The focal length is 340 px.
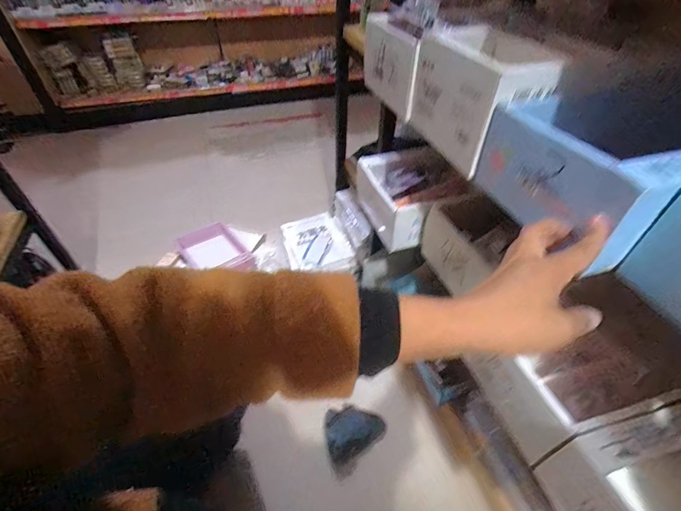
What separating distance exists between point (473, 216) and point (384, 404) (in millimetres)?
563

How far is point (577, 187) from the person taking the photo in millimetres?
308

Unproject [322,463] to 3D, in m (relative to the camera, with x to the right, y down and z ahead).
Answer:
(-0.043, 0.486, 0.802)

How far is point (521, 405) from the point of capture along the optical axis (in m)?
0.410

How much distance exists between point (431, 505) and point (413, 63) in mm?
922

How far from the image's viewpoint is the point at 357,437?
83.1cm

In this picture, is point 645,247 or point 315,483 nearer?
point 645,247

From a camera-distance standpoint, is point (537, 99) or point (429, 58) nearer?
point (537, 99)

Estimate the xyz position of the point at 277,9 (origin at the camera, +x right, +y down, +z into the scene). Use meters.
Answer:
(-0.370, -1.447, 2.018)

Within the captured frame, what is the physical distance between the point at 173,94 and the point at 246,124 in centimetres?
41.7

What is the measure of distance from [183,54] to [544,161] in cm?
195.3

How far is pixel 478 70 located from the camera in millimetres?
387

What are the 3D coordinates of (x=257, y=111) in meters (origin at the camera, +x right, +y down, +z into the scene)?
(-0.504, -0.872, 2.074)

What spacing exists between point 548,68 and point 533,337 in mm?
296

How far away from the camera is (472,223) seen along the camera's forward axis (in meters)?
0.612

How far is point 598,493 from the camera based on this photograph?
13.18 inches

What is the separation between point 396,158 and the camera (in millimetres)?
728

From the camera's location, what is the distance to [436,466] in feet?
2.744

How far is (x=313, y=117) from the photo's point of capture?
2.098 m

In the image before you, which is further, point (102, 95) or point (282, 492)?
point (102, 95)

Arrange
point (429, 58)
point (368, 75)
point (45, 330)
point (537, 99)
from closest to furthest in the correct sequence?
point (45, 330), point (537, 99), point (429, 58), point (368, 75)

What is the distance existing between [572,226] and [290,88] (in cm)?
209.8

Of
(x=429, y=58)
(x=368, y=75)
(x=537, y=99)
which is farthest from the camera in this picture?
(x=368, y=75)
